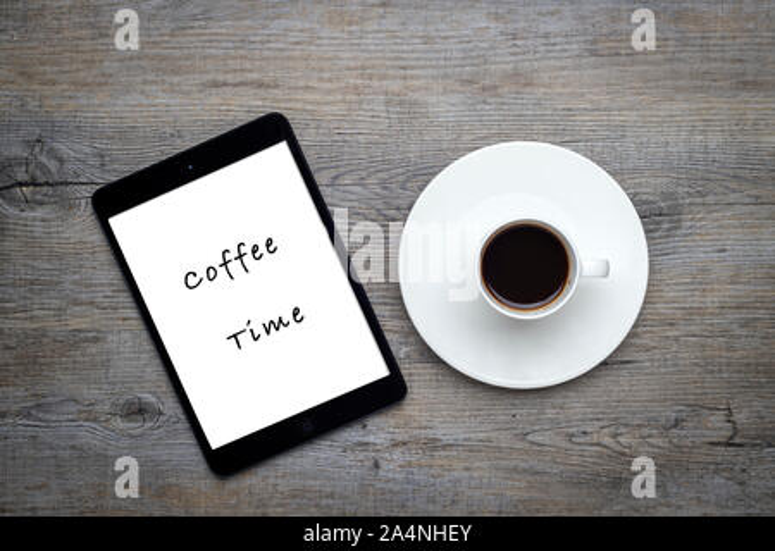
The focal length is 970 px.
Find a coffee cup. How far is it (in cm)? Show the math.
Location: (531, 267)
Endpoints: (477, 269), (608, 266)
Span in the image = √((608 − 477)² + (269 − 266)²) = 131 px
Real span ≈ 8.0 cm
Depth = focal length × real span ÷ span in the image = 970 × 8.0 ÷ 131 = 59.2 cm
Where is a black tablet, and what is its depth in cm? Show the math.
Location: (248, 293)
Endpoints: (183, 152), (314, 434)
Span in the image = √((314 − 183)² + (434 − 152)²) = 311 px
Real span ≈ 20.4 cm
Depth = focal length × real span ÷ span in the image = 970 × 20.4 ÷ 311 = 63.6 cm
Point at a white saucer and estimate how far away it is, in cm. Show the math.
Location: (502, 198)
Endpoints: (507, 386), (536, 143)
Span in the image = √((536 − 507)² + (386 − 143)²) = 245 px
Real span ≈ 15.4 cm
Depth = focal length × real span ÷ span in the image = 970 × 15.4 ÷ 245 = 61.0 cm
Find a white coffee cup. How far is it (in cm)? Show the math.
Location: (570, 278)
Endpoints: (477, 278), (608, 262)
Span in the image = √((608 − 477)² + (278 − 262)²) = 132 px
Real span ≈ 7.9 cm
Depth = focal length × real span ÷ span in the image = 970 × 7.9 ÷ 132 = 58.1 cm
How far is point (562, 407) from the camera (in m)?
0.64
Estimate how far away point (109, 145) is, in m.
0.65
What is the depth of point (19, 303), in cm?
64.8
